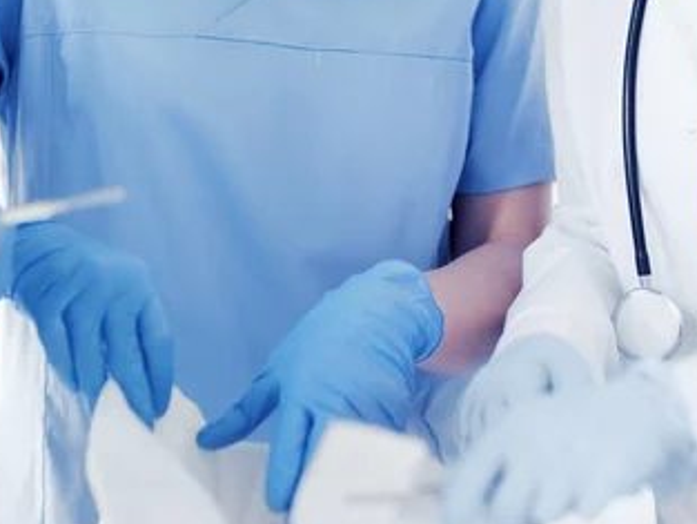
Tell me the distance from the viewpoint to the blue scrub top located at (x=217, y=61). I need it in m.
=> Roughly 1.65 meters.
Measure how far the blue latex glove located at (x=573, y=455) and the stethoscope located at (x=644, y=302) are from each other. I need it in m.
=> Roughly 0.14 meters.
